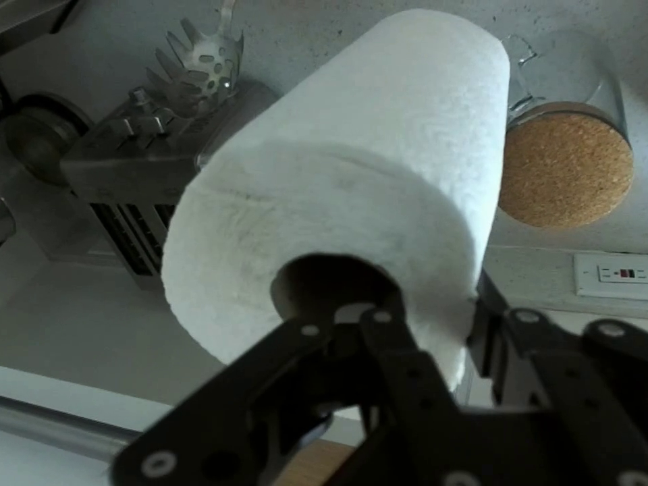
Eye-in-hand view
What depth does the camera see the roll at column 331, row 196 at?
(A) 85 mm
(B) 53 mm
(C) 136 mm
(C) 136 mm
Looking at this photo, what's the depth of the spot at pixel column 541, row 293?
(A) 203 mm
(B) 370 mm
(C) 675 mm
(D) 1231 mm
(C) 675 mm
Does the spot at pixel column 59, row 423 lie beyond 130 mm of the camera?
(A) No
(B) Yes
(B) Yes
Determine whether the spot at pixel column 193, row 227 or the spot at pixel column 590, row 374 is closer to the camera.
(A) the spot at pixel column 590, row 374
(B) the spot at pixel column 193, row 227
(A) the spot at pixel column 590, row 374
